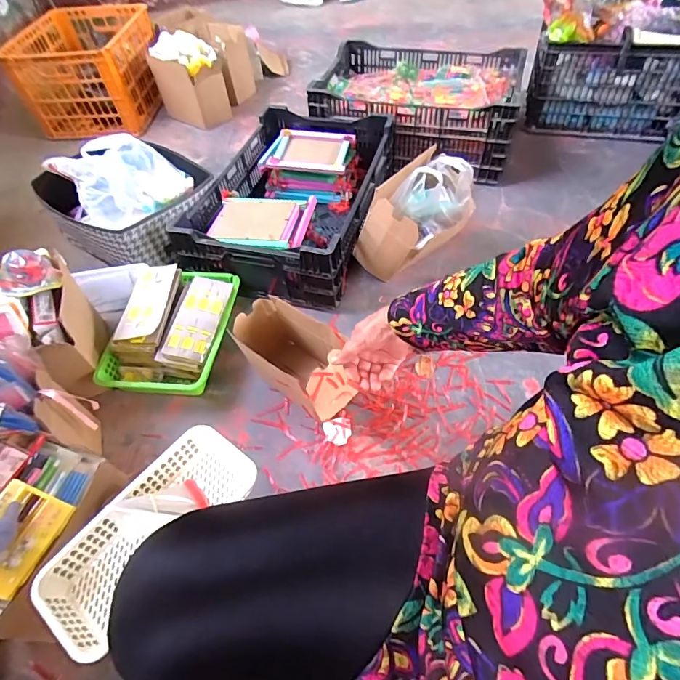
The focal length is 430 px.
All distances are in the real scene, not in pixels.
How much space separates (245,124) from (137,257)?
93.1 centimetres

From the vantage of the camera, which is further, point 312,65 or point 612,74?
point 312,65

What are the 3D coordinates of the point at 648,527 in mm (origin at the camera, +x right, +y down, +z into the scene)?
(111, 68, 154)

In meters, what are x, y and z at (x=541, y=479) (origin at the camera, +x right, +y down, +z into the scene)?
(0.094, 0.065, 0.200)

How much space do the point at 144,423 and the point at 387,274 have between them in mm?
653

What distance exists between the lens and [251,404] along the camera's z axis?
0.911m

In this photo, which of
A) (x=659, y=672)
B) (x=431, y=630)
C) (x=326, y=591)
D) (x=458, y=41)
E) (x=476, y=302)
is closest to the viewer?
(x=659, y=672)

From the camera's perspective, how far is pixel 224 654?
301mm

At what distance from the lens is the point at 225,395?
925 millimetres

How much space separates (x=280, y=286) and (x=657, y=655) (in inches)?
37.85

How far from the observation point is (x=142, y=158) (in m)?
1.161

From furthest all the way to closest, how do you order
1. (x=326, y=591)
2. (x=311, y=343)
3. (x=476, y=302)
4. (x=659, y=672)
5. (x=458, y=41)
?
1. (x=458, y=41)
2. (x=311, y=343)
3. (x=476, y=302)
4. (x=326, y=591)
5. (x=659, y=672)

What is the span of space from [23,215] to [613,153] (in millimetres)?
1996

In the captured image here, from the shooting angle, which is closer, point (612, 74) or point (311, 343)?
point (311, 343)

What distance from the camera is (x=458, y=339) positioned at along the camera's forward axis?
0.488 meters

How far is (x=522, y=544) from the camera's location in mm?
190

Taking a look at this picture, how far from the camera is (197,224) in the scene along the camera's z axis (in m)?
1.084

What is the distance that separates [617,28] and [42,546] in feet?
6.053

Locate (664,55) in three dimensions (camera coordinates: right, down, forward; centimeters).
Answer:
(94.9, -83.2, 125.1)

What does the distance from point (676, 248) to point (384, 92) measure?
144.6cm

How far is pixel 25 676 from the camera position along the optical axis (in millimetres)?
648

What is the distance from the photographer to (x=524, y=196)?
1.283m

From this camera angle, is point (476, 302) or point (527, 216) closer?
point (476, 302)
